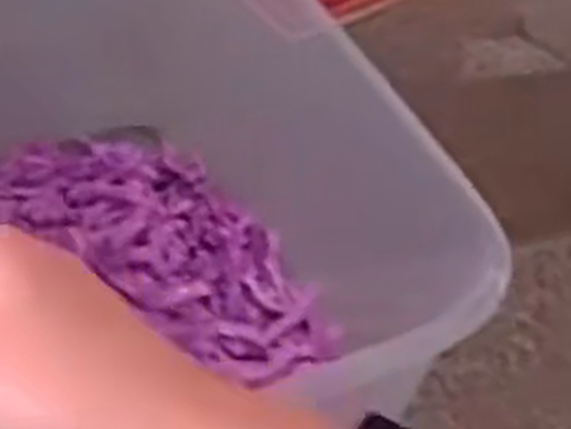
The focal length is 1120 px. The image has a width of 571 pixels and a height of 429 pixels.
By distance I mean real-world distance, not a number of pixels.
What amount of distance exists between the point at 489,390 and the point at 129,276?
0.67m

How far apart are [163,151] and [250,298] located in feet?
0.88

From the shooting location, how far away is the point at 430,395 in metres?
1.38

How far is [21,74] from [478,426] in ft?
2.31

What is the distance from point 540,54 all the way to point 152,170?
1106 mm

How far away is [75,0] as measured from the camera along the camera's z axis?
979mm

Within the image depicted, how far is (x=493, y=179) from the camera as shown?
1.82 meters

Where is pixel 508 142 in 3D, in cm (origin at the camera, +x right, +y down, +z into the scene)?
(33.7, -11.3, 182.0)

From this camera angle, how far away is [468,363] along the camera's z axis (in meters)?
1.41

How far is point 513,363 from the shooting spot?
1392 mm

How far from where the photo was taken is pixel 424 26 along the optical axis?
1.85 metres

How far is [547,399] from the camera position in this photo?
136.3 cm

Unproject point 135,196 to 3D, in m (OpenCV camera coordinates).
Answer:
(-0.127, -0.015, 0.940)

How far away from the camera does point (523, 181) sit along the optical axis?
1.79m

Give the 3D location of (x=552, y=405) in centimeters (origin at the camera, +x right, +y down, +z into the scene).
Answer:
(29.8, 21.7, 135.9)

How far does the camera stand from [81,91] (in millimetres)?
1035
